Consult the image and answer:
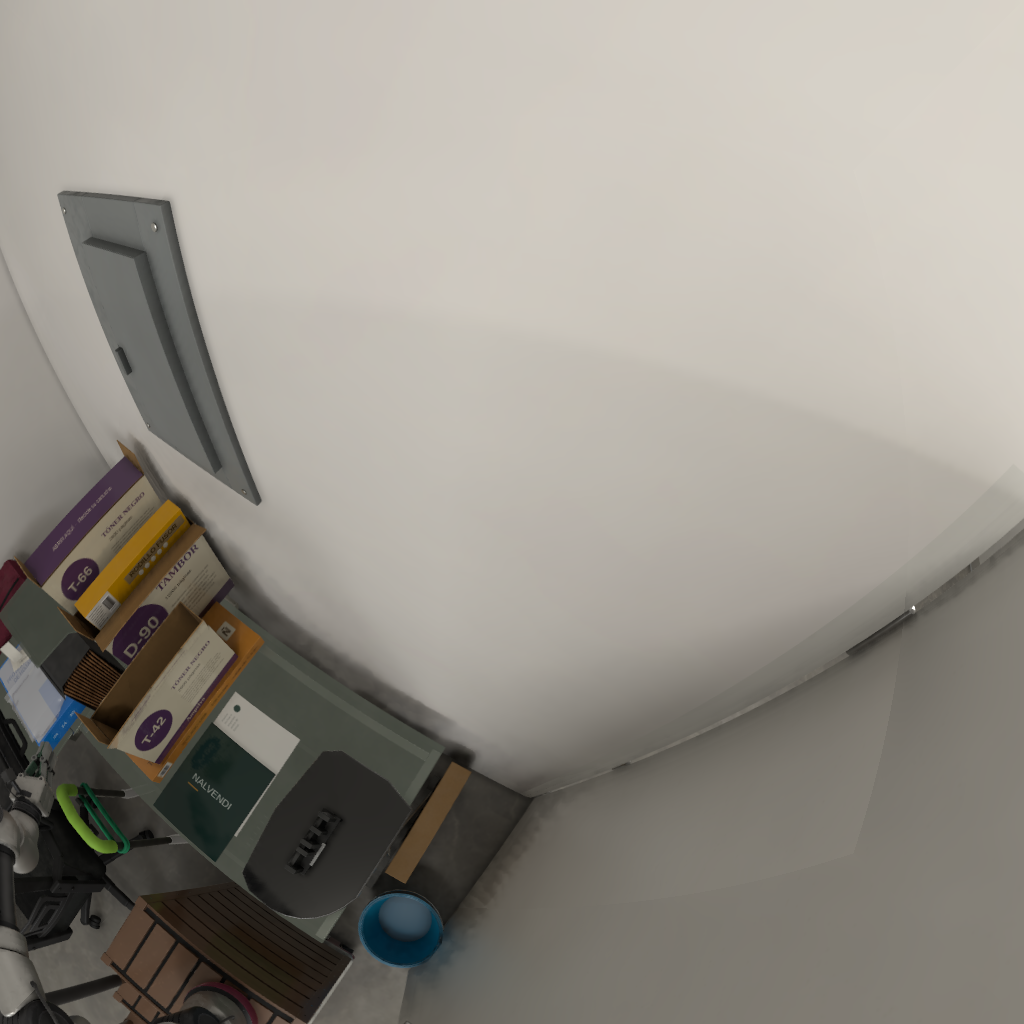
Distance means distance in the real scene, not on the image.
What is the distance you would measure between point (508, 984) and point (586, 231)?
0.963 m

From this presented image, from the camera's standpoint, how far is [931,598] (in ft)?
8.782

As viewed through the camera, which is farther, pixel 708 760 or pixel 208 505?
pixel 208 505

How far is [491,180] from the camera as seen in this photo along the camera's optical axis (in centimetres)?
25.3

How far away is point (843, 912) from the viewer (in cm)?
19.4

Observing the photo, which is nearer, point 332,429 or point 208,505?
point 332,429

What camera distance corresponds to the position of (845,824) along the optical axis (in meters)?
0.256

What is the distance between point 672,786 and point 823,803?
372 millimetres

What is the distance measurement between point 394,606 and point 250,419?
389 mm

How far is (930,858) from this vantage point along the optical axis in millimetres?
162

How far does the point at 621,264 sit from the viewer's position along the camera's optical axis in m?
0.259

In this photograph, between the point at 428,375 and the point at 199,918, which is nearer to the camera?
the point at 428,375

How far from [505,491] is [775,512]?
0.772ft

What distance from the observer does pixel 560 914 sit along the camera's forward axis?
0.632 metres

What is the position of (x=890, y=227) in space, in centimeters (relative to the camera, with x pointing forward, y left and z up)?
(16.8, -18.2, 13.7)

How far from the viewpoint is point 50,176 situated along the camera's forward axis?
0.419 m

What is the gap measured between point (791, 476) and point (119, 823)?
8.273ft

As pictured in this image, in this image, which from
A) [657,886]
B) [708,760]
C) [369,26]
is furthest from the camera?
[708,760]

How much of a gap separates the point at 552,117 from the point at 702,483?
25.8 cm

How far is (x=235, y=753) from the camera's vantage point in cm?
108.9

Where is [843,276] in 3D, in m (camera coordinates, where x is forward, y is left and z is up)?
(0.199, -0.169, 0.120)

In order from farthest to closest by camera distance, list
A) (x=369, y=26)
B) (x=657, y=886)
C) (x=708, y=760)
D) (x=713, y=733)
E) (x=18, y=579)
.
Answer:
(x=18, y=579) → (x=713, y=733) → (x=708, y=760) → (x=657, y=886) → (x=369, y=26)

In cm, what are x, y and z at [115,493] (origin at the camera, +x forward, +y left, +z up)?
(95.0, 95.0, 4.4)
